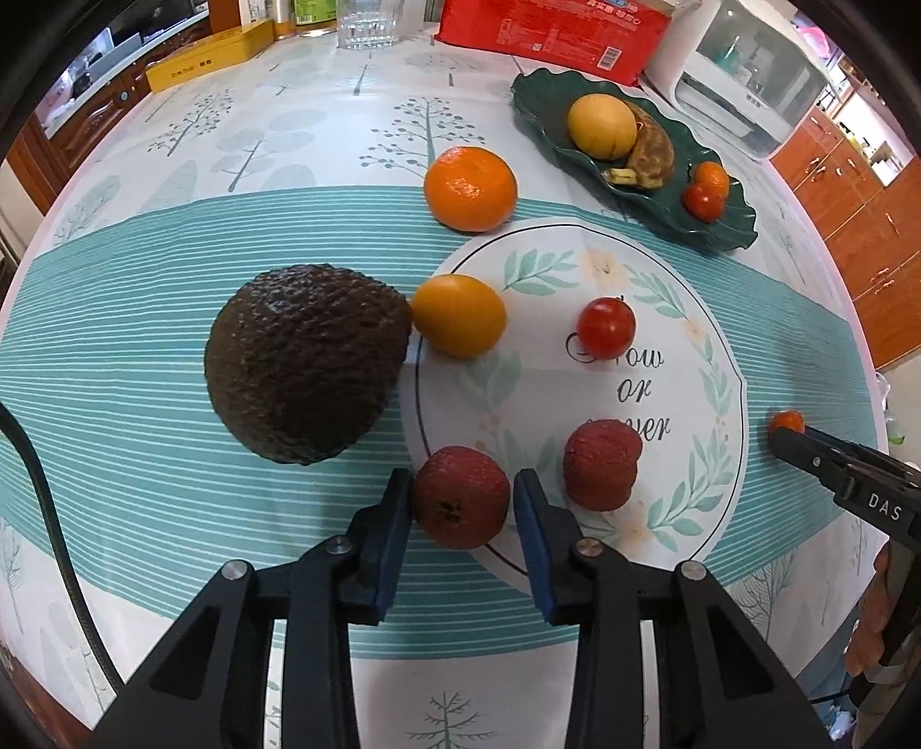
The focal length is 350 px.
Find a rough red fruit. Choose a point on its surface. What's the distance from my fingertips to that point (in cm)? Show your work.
Where the fingertips would meet: at (457, 482), depth ≈ 13.1 cm
Rough red fruit: at (461, 497), depth ≈ 10.3 cm
Ahead = object depth - fingertip depth = 10.3 - 13.1 = -2.8 cm
Right of the fingertips ≈ 0.1 cm
Down from the fingertips ≈ -0.3 cm
Distance = √(ahead² + right² + down²) = √((-2.8)² + 0.1² + (-0.3)²) = 2.8 cm
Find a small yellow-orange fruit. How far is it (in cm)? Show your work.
Pixel: (458, 323)
Opposite edges: (416, 291), (499, 338)
Size in pixels = √((499 - 416)² + (338 - 291)²) = 95 px
True size ≈ 3.7 cm
Depth = focal length × true size / size in pixels = 350 × 3.7 / 95 = 13.6 cm
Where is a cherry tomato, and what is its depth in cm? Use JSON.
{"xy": [606, 327], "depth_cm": 14.1}
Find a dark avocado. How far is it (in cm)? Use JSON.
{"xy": [308, 378], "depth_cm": 8.2}
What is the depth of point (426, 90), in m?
0.222
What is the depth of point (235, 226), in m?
0.154
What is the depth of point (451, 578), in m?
0.120
